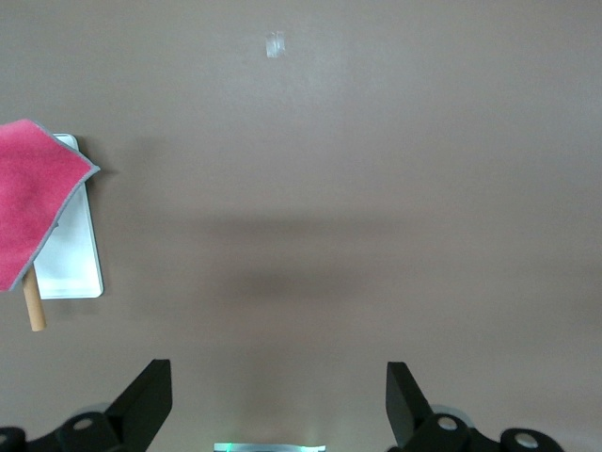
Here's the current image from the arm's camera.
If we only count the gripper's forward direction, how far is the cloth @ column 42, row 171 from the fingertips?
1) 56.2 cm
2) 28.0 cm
2
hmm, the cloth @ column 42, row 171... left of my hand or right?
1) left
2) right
1
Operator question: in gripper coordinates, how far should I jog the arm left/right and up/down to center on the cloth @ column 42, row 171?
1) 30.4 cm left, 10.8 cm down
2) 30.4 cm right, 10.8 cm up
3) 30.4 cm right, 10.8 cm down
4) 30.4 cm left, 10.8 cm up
4
